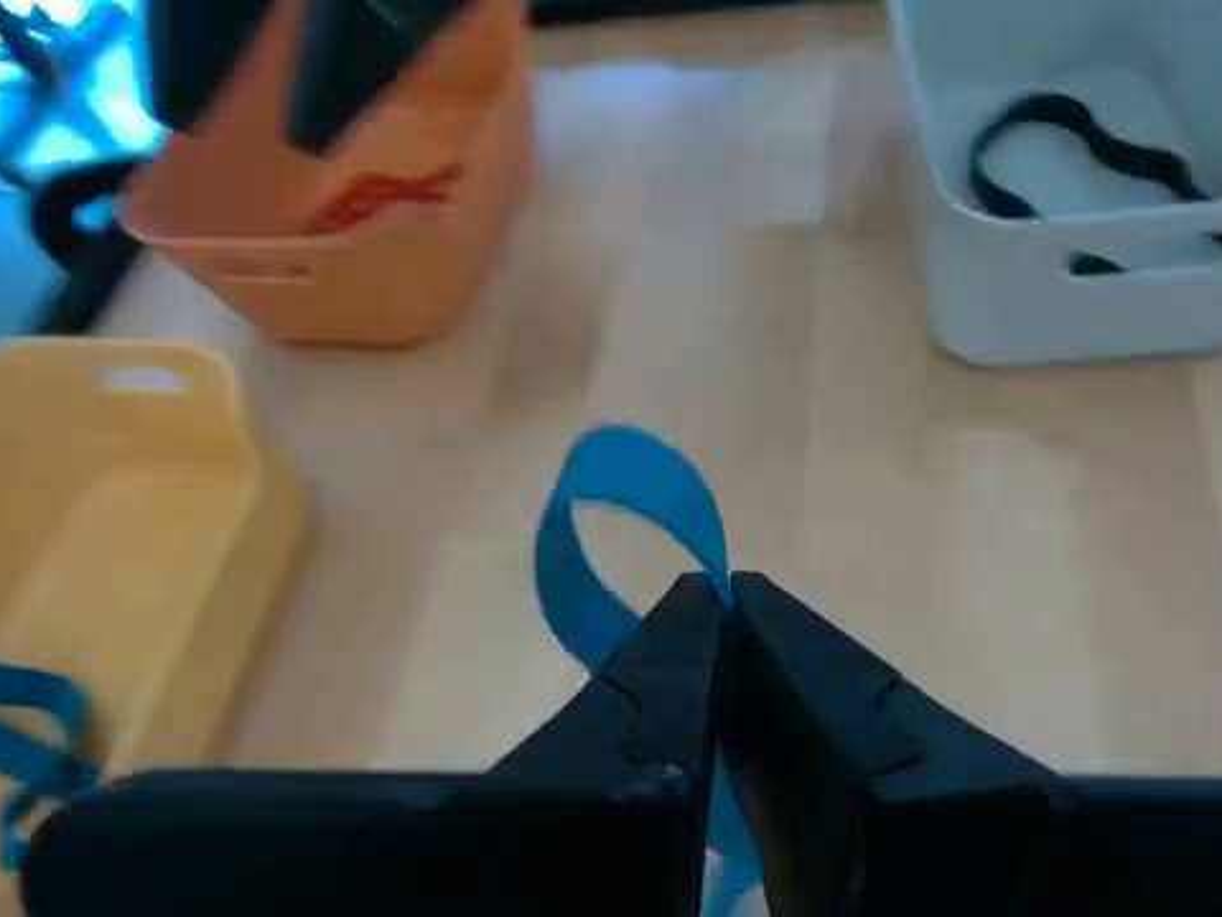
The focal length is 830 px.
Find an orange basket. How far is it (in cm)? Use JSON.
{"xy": [372, 281], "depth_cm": 34.4}
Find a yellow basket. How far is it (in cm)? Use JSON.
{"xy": [67, 518], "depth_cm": 36.0}
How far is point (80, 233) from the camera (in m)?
0.470
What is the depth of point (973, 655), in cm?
26.5
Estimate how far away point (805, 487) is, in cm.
30.9
